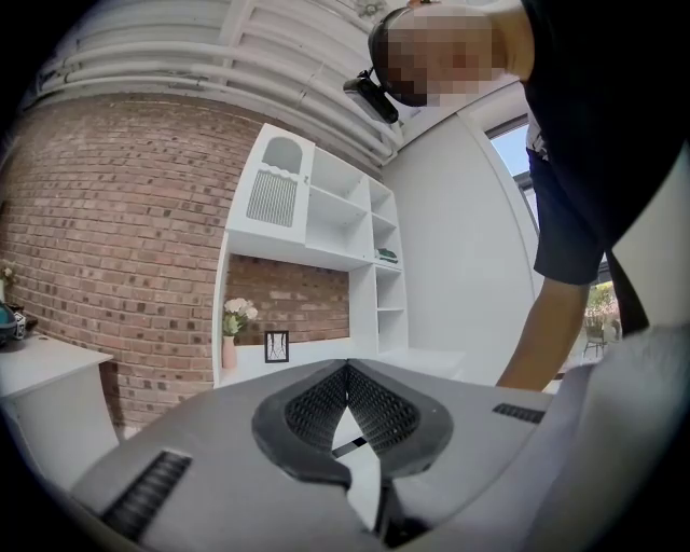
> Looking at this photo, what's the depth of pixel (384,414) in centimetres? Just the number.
6.8
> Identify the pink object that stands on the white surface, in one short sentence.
It is a vase holding pale flowers.
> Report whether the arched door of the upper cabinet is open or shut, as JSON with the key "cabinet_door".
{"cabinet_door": "shut"}
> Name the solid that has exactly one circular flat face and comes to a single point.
A cone
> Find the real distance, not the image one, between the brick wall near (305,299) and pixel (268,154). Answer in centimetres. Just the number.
84.5
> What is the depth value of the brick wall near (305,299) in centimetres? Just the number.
98.9
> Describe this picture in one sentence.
A fisheye view from a gripper shows a person in dark clothing and headgear leaning over in a room with a brick wall, white shelving and exposed white pipes on the ceiling.
